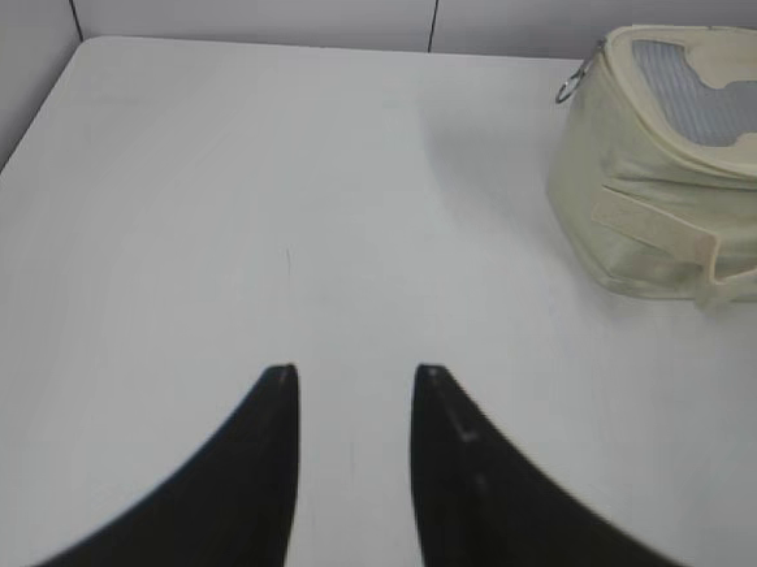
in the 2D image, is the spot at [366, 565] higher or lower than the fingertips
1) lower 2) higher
1) lower
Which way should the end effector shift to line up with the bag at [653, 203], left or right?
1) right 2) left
1) right
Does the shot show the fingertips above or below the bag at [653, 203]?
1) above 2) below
2) below
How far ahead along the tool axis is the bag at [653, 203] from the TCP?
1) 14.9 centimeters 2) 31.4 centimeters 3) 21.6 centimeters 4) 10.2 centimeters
2) 31.4 centimeters
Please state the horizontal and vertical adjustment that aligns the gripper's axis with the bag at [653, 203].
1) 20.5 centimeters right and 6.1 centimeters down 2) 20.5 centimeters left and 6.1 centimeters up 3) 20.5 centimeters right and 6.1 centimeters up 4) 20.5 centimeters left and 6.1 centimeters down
1) 20.5 centimeters right and 6.1 centimeters down
